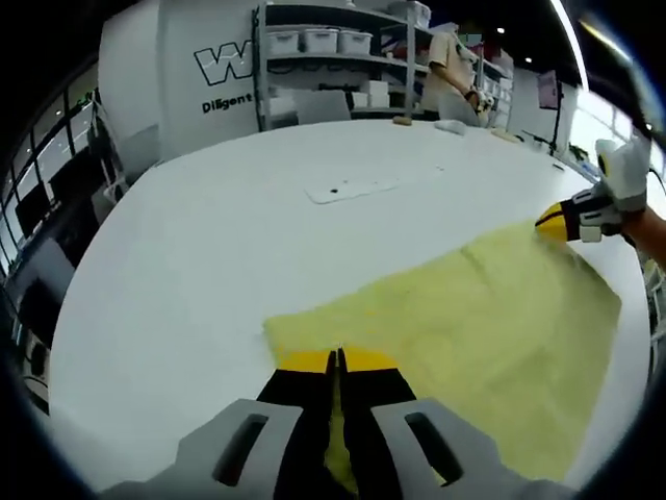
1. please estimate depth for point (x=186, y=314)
14.2 cm
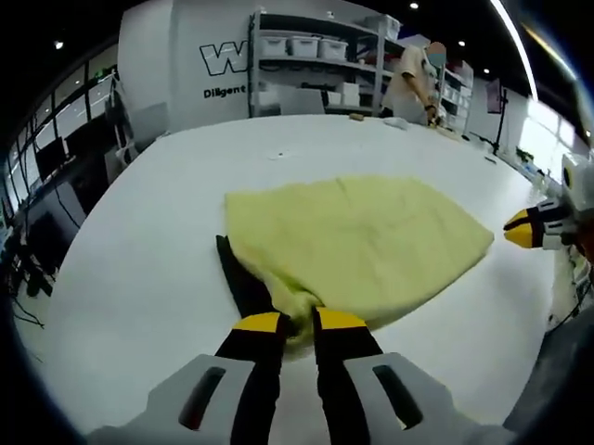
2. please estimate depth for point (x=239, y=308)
14.6 cm
